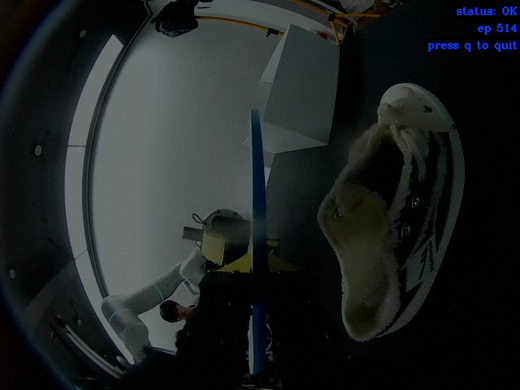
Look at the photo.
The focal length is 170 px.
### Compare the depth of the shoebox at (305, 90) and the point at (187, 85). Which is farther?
point at (187, 85)

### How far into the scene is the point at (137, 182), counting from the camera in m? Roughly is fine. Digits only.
1.3

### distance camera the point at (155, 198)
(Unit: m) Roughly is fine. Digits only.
1.4

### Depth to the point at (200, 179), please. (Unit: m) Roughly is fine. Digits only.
1.5

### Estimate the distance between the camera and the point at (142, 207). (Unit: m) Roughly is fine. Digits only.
1.4

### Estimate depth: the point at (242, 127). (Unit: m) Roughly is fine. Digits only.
1.5

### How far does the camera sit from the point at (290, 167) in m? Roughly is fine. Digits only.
0.5

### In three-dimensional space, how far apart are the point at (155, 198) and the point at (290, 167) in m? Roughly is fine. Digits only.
1.4

